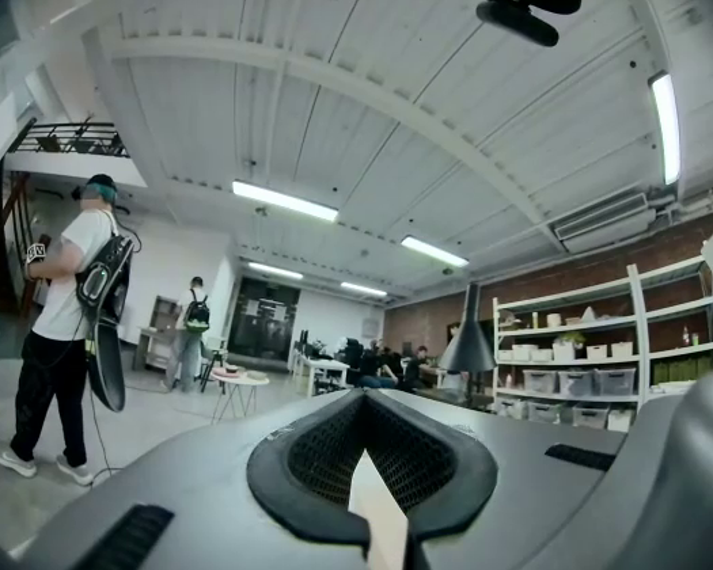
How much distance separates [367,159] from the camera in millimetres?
1938

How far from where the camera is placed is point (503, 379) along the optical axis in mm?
2688

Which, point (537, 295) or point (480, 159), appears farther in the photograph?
point (537, 295)

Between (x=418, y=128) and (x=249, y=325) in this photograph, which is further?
(x=249, y=325)

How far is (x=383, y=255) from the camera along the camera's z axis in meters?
3.916

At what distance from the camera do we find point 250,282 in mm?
4871

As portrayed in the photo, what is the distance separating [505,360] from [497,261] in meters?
1.912

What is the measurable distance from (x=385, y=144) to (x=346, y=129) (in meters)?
0.385

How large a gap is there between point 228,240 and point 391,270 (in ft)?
11.168

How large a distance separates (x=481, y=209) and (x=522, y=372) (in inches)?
98.83

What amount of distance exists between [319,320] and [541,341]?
4.337 m

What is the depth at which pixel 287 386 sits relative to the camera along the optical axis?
3674 millimetres

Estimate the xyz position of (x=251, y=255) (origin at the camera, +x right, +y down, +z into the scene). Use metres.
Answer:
(-2.331, -0.656, 4.298)

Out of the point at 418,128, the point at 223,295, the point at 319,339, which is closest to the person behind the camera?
the point at 418,128

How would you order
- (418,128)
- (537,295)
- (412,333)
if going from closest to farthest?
1. (418,128)
2. (537,295)
3. (412,333)

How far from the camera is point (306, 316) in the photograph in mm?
4648

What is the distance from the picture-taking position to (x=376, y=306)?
527.2 centimetres

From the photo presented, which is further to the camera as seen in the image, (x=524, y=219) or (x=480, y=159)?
(x=524, y=219)

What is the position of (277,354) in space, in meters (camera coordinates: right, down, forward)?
(-1.939, 1.719, 4.738)

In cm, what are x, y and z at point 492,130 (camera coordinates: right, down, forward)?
(117.6, -135.4, 134.9)

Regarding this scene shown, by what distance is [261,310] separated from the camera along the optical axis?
4.777 metres

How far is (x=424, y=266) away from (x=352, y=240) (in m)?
1.625

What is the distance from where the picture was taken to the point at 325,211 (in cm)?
218.4
